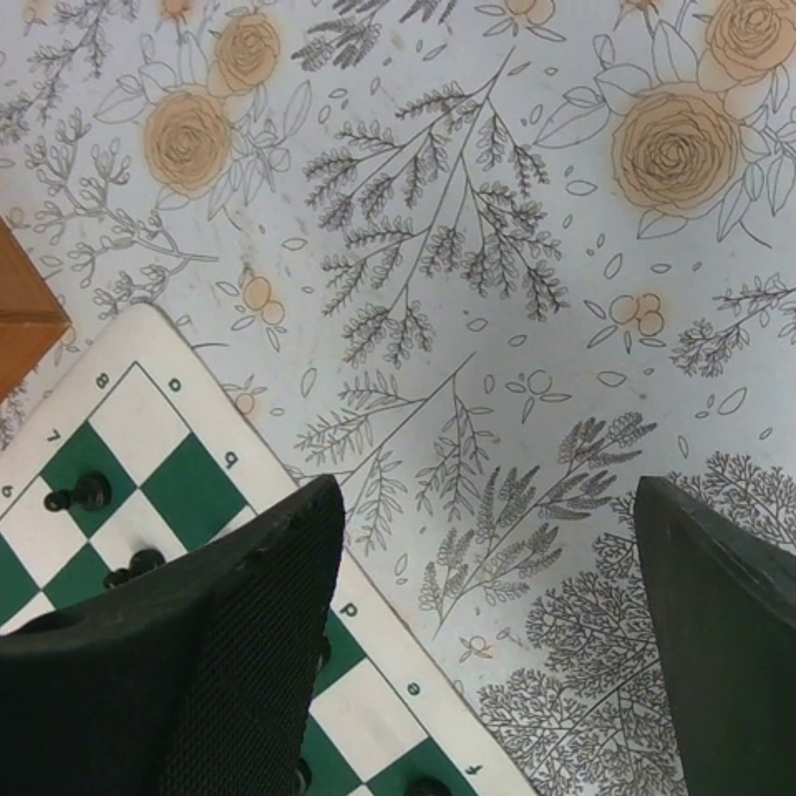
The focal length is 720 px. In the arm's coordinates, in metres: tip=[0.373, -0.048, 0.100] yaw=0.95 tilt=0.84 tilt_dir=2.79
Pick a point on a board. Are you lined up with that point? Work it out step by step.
Board: pixel (138, 422)
Where the gripper would land if lowered straight down: (574, 440)
Error right in the image ≈ -0.177 m
Error up in the image ≈ 0.002 m
Image right, in the arm's axes = (cos(yaw), sin(yaw)) = (cos(0.95), sin(0.95)) = (0.582, 0.813)
Image up, in the arm's axes = (-sin(yaw), cos(yaw)) = (-0.813, 0.582)
Move = error right × image right + error up × image up = -0.177 × (0.582, 0.813) + 0.002 × (-0.813, 0.582) = (-0.105, -0.143) m
Target = tip + move = (0.373, -0.048) + (-0.105, -0.143) = (0.268, -0.191) m
Length of the move = √((-0.105)² + (-0.143)²) = 0.177 m
Lined up (within 0.02 m)? 0.177 ≥ 0.02, so no
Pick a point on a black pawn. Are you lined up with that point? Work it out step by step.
Black pawn: pixel (90, 496)
Where the gripper would land if lowered straight down: (574, 440)
Error right in the image ≈ -0.201 m
Error up in the image ≈ -0.029 m
Image right, in the arm's axes = (cos(yaw), sin(yaw)) = (cos(0.95), sin(0.95)) = (0.582, 0.813)
Image up, in the arm's axes = (-sin(yaw), cos(yaw)) = (-0.813, 0.582)
Move = error right × image right + error up × image up = -0.201 × (0.582, 0.813) + (-0.029) × (-0.813, 0.582) = (-0.093, -0.180) m
Target = tip + move = (0.373, -0.048) + (-0.093, -0.180) = (0.280, -0.228) m
Length of the move = √((-0.093)² + (-0.180)²) = 0.203 m
Lined up (within 0.02 m)? 0.203 ≥ 0.02, so no
